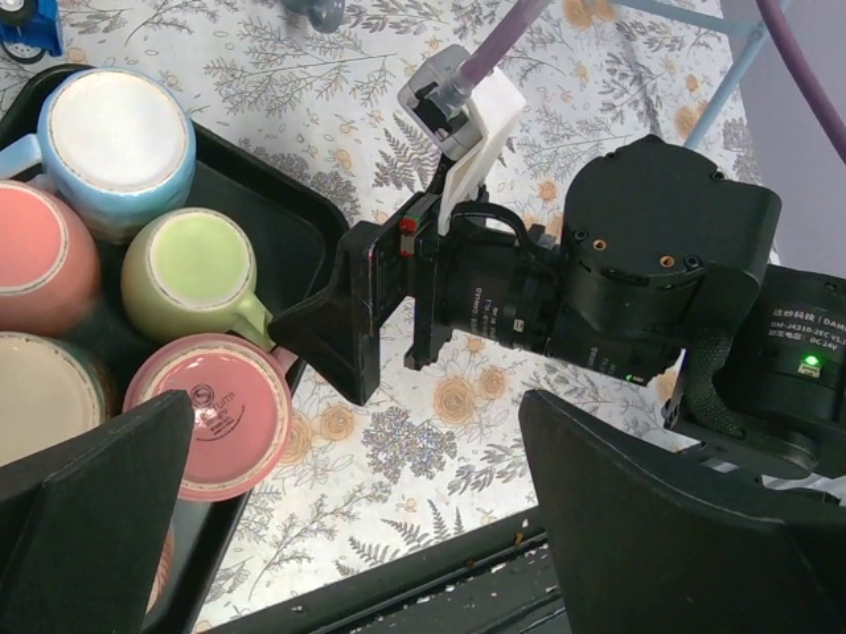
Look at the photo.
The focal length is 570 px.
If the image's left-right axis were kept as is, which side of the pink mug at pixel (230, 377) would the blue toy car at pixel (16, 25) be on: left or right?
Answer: left
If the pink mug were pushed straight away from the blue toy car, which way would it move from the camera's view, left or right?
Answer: right
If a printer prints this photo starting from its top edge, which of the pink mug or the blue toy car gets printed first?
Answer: the blue toy car
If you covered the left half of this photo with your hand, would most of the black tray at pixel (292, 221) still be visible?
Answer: no
